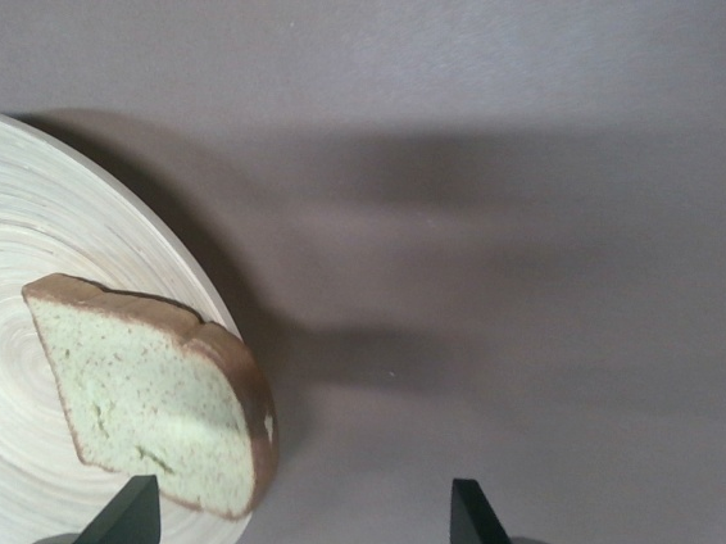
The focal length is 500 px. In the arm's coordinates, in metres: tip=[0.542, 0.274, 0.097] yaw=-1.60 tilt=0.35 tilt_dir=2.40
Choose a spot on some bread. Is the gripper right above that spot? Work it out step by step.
Bread: at (164, 391)
Spot straight below the gripper: (365, 353)
Gap right in the image ~ -0.085 m
Gap up in the image ~ -0.003 m
Image right, in the arm's axes = (cos(yaw), sin(yaw)) = (cos(-1.60), sin(-1.60)) = (-0.029, -1.000)
Image up, in the arm's axes = (-sin(yaw), cos(yaw)) = (1.000, -0.029)
Move = gap right * image right + gap up * image up = -0.085 * (-0.029, -1.000) + (-0.003) * (1.000, -0.029) = (-0.001, 0.085) m
Target = tip + move = (0.542, 0.274) + (-0.001, 0.085) = (0.541, 0.359) m
Length of the move = sqrt((-0.001)**2 + 0.085**2) = 0.085 m
Lined up (within 0.02 m)? 0.085 >= 0.02, so no
